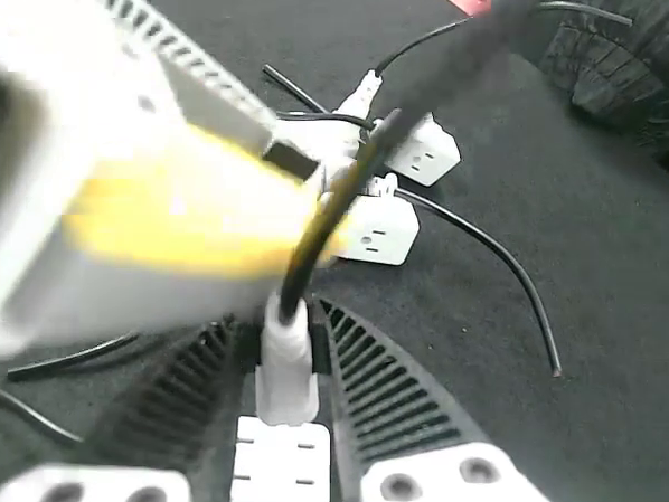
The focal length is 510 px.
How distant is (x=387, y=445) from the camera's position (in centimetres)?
8.6

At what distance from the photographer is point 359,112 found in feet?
0.922

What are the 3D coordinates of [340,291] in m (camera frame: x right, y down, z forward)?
(0.003, 0.020, 0.253)

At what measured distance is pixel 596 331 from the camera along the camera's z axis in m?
0.278

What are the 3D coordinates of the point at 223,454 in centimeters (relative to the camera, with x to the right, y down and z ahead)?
(-1.9, 3.5, 8.8)

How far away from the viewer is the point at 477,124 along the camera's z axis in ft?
1.246

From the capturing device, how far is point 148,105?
67 mm

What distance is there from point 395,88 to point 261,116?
0.960 ft

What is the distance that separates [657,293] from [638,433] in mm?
102

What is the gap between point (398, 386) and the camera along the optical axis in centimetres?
9.9

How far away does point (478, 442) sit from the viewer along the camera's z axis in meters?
0.086

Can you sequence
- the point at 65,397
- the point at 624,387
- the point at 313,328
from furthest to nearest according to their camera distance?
the point at 624,387, the point at 65,397, the point at 313,328

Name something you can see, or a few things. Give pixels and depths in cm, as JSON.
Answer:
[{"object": "white corded plug", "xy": [280, 474], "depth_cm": 18.5}]

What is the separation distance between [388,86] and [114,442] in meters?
0.350

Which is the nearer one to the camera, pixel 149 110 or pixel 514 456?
pixel 149 110

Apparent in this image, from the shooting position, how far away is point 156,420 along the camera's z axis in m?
0.088

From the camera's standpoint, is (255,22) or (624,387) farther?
(255,22)

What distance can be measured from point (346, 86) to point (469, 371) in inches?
8.94
